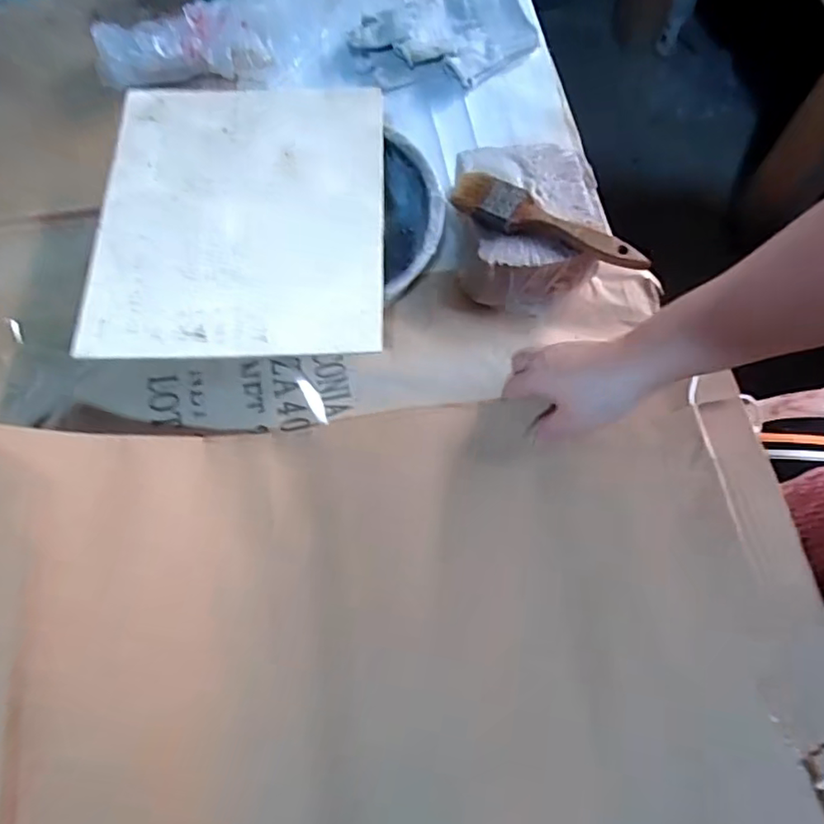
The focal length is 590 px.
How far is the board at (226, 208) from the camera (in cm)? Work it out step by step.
Edges: (96, 226), (384, 226)
Actual size parallel to the image plane ≈ 24.5 cm
Size in pixels = 384 - 96 = 288 px
Distance from the camera = focal length · actual size / size in pixels = 590 · 24.5 / 288 = 50.2 cm
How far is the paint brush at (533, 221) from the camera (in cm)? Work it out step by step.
Edges: (454, 184), (649, 269)
Actual size parallel to the image plane ≈ 18.2 cm
Size in pixels = √((649 - 454)² + (269 - 184)²) = 213 px
Distance from the camera = focal length · actual size / size in pixels = 590 · 18.2 / 213 = 50.4 cm
